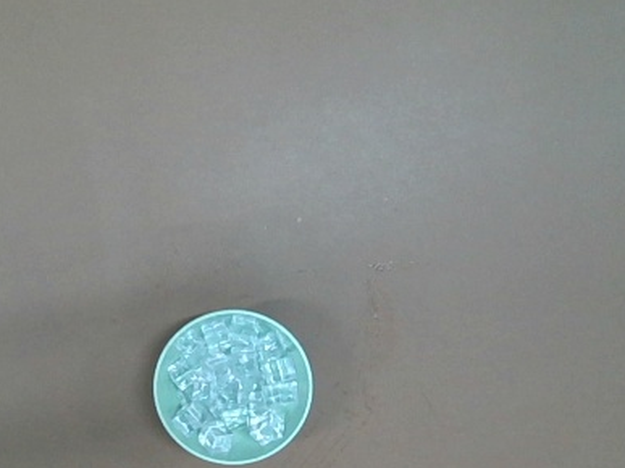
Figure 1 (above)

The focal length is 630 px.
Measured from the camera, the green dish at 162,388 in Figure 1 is 21.0 inches away.
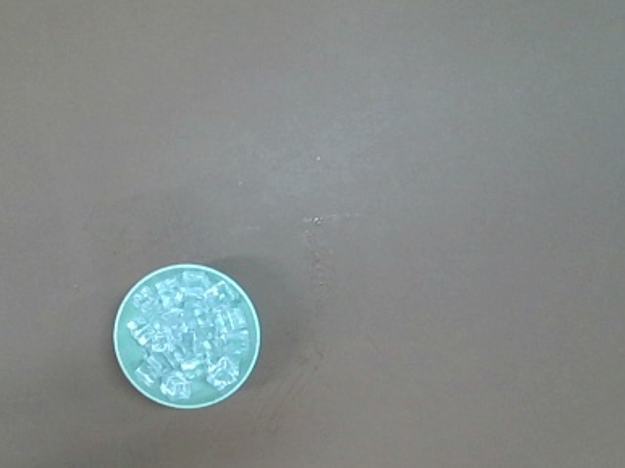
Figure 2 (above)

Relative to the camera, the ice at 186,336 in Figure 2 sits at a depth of 23.4 inches.
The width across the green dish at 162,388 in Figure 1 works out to 5.3 inches.
